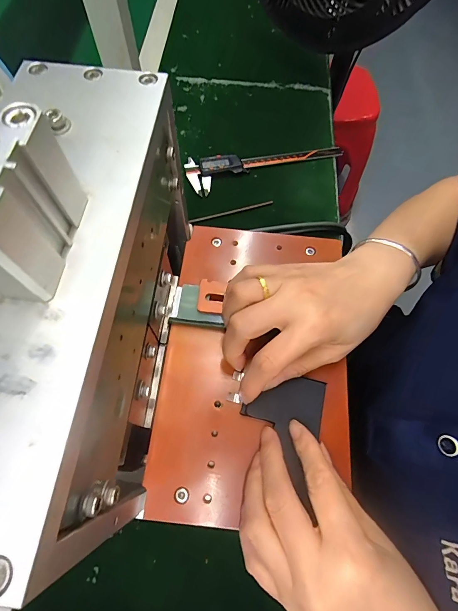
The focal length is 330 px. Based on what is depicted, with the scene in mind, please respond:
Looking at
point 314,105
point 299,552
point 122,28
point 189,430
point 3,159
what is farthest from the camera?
point 314,105

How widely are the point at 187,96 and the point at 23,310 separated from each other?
0.531 meters

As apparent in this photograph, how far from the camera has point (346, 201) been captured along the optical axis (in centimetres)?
126.8

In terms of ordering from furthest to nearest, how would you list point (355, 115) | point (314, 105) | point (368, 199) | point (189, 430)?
point (368, 199) → point (355, 115) → point (314, 105) → point (189, 430)

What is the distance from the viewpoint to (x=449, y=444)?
192mm

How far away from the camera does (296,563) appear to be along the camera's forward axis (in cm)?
16.8

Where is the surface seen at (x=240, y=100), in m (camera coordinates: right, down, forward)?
(0.018, -0.332, 0.528)

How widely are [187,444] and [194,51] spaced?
0.641 m

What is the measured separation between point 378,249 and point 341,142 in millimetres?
949

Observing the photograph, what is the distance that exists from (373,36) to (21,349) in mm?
593

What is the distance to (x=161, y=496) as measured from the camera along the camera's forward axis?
0.214m

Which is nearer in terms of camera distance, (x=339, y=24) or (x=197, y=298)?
(x=197, y=298)

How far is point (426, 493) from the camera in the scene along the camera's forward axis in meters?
0.194

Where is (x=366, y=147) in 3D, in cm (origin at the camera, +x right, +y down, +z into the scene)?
(44.2, -50.8, 105.0)

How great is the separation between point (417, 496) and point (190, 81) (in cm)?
62.6

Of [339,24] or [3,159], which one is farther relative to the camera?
[339,24]

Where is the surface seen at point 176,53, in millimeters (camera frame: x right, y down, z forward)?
(-93, -443, 575)

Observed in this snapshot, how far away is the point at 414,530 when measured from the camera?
0.626 feet

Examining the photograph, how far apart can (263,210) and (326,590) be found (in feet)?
1.292

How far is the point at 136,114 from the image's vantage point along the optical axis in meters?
0.163

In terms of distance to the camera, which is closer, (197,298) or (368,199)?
(197,298)

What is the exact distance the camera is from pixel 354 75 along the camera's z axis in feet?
3.049

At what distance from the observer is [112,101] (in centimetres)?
16.7
